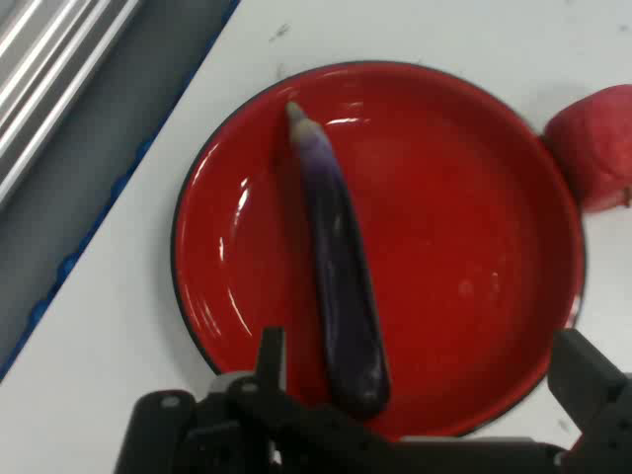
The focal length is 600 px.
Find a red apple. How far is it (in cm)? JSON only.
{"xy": [597, 149], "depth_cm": 35.2}
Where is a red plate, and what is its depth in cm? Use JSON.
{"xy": [464, 227], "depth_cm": 38.0}
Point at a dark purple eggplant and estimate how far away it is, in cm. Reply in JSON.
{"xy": [341, 287], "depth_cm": 35.1}
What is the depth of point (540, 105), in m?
0.413
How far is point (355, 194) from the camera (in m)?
0.389
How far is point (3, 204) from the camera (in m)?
0.392
